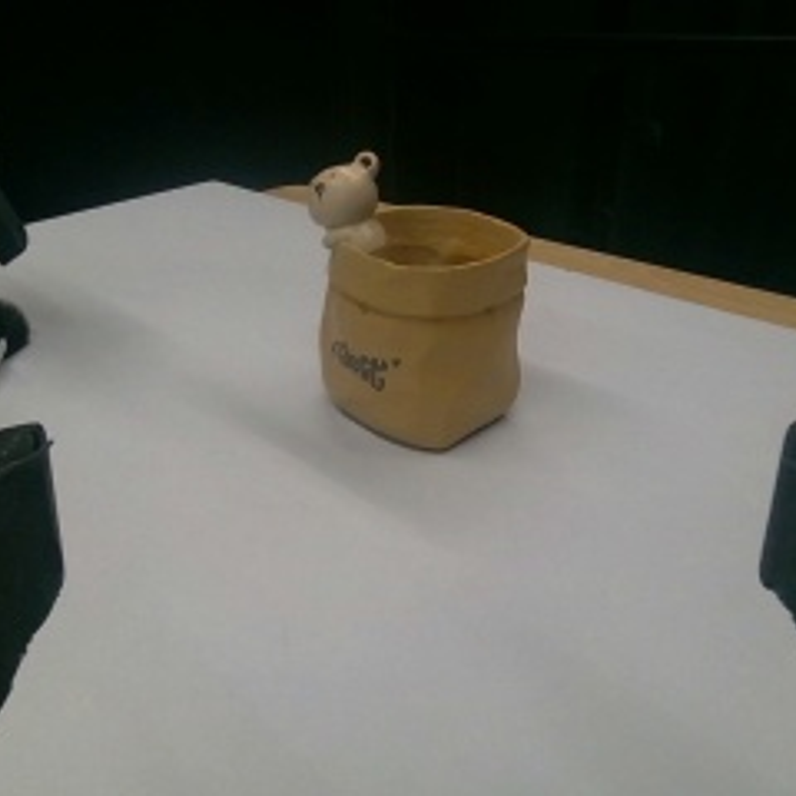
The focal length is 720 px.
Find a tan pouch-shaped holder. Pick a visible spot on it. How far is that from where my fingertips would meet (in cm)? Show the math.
Where the fingertips would meet: at (400, 440), depth ≈ 11.2 cm
Tan pouch-shaped holder: at (426, 296), depth ≈ 25.3 cm
Forward = object depth - fingertip depth = 25.3 - 11.2 = 14.1 cm
Right of the fingertips ≈ 2.0 cm
Down from the fingertips ≈ -4.2 cm
Distance = √(forward² + right² + down²) = √(14.1² + 2.0² + (-4.2)²) = 14.8 cm
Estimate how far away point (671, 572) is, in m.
0.227
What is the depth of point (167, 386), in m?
0.344
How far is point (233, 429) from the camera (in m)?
0.309
